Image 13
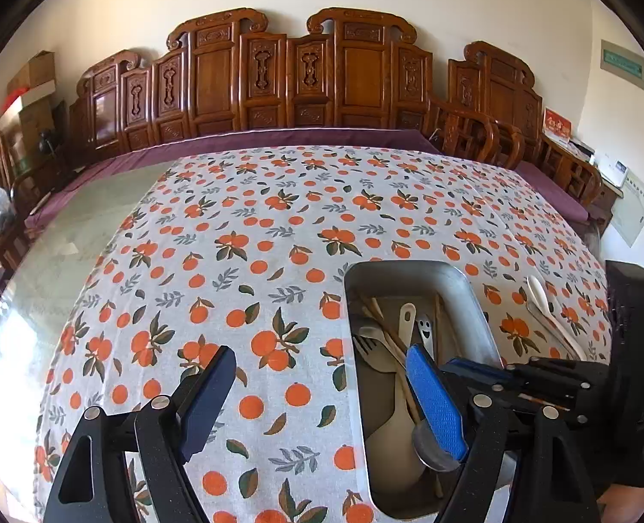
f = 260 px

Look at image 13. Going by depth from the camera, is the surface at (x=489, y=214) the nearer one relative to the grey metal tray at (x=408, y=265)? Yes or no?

No.

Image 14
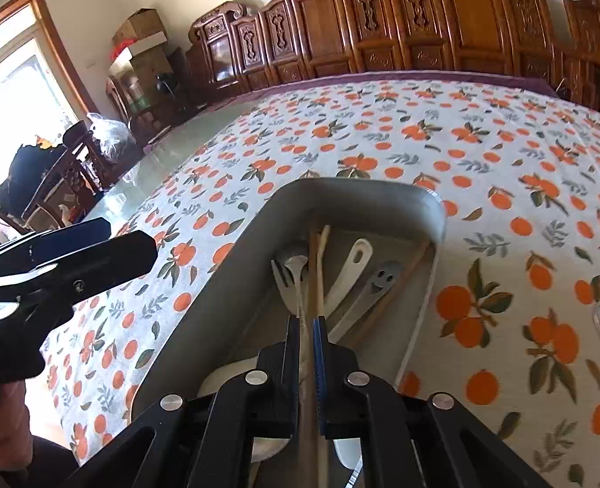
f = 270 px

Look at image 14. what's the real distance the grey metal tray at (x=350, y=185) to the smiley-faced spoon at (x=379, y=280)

Approx. 68 millimeters.

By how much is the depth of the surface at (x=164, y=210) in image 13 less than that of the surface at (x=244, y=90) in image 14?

1042 millimeters.

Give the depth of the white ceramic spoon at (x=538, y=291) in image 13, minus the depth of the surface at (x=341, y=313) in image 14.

95 millimeters.

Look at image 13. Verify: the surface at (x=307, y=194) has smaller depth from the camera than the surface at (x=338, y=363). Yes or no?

No.

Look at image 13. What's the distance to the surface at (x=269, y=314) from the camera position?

Approx. 255 millimeters.

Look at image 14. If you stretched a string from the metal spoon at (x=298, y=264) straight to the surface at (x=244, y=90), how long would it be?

Approx. 1607 millimeters.

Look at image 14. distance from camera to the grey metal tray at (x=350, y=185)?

Approx. 186 millimeters.

